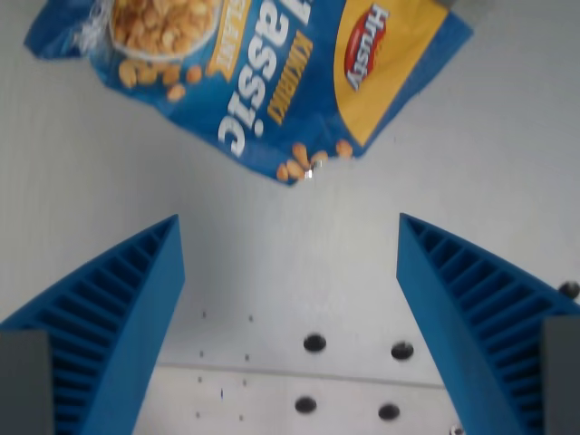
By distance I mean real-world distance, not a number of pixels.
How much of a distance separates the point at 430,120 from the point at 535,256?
13.3 centimetres

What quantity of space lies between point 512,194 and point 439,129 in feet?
0.237

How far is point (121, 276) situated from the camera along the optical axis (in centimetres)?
12.6

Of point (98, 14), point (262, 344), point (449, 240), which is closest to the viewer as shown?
point (449, 240)

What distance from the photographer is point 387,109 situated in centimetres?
32.7

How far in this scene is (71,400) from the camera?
94 mm

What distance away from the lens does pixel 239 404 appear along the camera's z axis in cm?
45.4

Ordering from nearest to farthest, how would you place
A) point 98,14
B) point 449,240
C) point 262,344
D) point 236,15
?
point 449,240
point 98,14
point 236,15
point 262,344

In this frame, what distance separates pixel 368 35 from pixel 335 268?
0.169 metres

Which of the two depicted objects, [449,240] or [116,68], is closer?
[449,240]

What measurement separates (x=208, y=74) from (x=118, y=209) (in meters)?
0.117

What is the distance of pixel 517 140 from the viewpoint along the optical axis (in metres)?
0.370

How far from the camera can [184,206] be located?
1.268ft

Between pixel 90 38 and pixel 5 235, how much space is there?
16.6cm

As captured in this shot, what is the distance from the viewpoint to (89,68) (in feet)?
1.144

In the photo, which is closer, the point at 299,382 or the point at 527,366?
the point at 527,366

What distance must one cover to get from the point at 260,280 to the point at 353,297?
0.073 m

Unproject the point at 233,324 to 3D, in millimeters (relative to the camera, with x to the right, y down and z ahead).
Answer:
(-46, 79, 426)

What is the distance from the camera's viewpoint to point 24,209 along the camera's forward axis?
0.385m

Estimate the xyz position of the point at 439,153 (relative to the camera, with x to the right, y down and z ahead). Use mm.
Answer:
(100, -47, 373)

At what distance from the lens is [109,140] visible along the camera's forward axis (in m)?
0.367

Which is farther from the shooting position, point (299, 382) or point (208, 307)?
point (299, 382)

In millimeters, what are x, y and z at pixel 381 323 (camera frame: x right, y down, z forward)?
(69, 79, 427)
